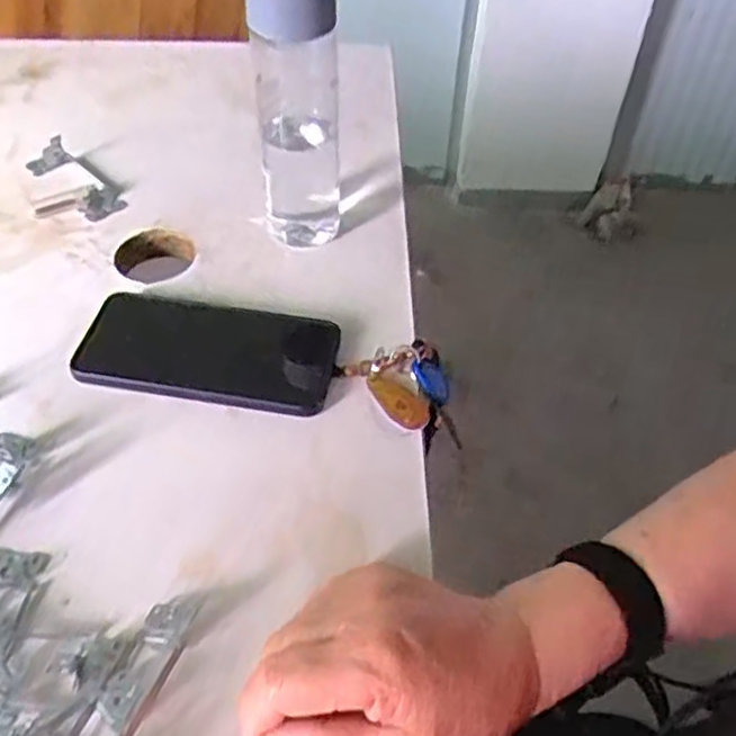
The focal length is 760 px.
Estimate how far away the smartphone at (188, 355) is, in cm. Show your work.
Edges: (83, 336), (333, 376)
Actual span across the line of sight ≈ 16.6 cm
Span in the image = √((333 - 83)² + (376 - 336)²) = 253 px
Distance = focal length × actual span / span in the image = 760 × 16.6 / 253 = 49.9 cm
